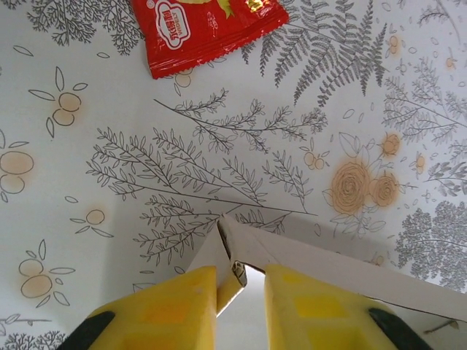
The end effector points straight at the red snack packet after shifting 2.7 cm to the left and 7.4 cm up.
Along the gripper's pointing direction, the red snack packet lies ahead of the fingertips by 9.4 cm.
